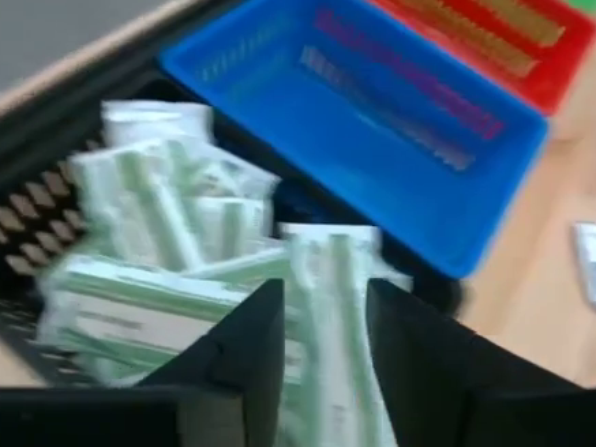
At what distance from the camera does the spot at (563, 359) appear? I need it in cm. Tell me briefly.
In this image, the depth of the spot at (563, 359) is roughly 22.2 centimetres.
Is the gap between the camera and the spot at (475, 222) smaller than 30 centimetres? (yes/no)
Yes
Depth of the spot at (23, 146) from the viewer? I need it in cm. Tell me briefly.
The depth of the spot at (23, 146) is 19.4 centimetres.
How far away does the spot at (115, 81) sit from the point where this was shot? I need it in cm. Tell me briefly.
Looking through the camera, the spot at (115, 81) is about 22.0 centimetres away.
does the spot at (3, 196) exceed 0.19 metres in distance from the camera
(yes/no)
No
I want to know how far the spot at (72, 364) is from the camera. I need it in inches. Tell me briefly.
The camera is separated from the spot at (72, 364) by 5.3 inches.
